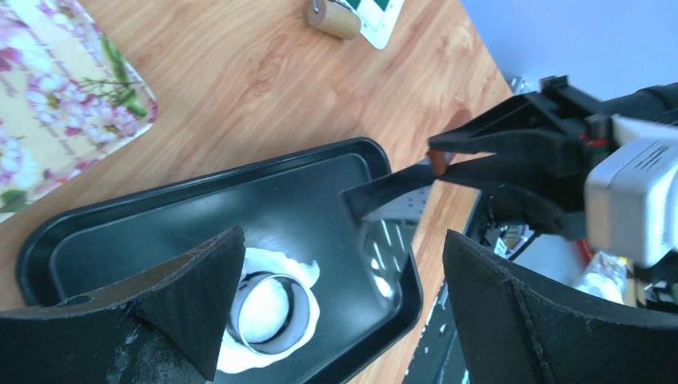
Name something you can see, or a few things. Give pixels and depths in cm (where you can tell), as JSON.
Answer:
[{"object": "wooden roller", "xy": [334, 18], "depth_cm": 37.1}, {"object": "flowered tray", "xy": [56, 96], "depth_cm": 24.5}, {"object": "spatula", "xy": [384, 200], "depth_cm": 25.8}, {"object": "clear ring cutter", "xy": [299, 317]}, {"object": "black tray", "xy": [160, 224], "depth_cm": 28.4}]

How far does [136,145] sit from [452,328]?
18.28 inches

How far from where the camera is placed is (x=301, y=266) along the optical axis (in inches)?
14.15

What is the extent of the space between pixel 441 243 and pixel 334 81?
0.28m

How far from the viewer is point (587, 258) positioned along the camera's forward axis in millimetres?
861

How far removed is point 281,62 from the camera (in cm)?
36.6

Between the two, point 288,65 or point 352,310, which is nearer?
point 288,65

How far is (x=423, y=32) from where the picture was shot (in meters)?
0.52

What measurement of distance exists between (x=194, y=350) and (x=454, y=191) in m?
0.49

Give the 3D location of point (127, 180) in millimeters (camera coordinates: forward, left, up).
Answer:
(271, 172, 12)

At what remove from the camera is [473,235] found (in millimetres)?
546

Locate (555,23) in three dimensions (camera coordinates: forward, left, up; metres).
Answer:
(0.594, -0.365, 0.299)

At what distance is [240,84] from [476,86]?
435 millimetres

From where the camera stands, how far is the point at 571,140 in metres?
0.18

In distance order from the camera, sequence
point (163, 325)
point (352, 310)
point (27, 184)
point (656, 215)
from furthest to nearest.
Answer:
1. point (352, 310)
2. point (27, 184)
3. point (656, 215)
4. point (163, 325)

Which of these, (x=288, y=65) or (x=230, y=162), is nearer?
(x=230, y=162)

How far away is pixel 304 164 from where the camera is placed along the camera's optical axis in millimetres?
371

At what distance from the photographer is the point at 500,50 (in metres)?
0.68
